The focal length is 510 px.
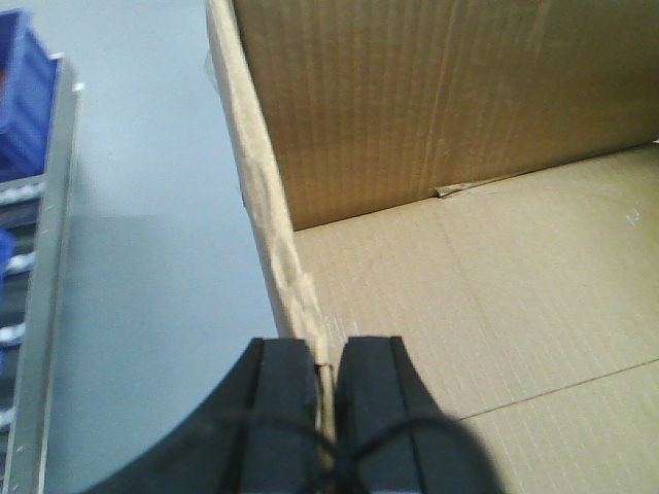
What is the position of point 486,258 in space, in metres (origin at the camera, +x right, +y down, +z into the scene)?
(0.113, 0.022, 0.338)

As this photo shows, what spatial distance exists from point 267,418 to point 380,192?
10.05 inches

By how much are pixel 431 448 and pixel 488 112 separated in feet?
0.86

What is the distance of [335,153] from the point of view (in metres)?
0.30

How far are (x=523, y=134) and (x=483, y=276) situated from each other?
0.09 m

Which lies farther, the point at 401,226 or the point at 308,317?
the point at 401,226

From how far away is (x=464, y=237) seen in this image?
0.34 meters

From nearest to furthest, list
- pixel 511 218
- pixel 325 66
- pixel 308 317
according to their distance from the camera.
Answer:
1. pixel 308 317
2. pixel 325 66
3. pixel 511 218

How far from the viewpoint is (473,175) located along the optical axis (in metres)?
0.33

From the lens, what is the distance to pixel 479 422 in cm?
28.0

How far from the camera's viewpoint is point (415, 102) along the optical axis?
10.97 inches

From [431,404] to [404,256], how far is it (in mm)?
251

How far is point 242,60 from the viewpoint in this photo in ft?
0.49

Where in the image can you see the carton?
(464,308)

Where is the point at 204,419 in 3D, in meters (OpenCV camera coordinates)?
(-0.018, 0.031, 0.082)

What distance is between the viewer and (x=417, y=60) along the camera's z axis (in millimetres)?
257

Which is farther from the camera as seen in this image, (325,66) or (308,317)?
(325,66)

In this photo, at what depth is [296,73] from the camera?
249mm
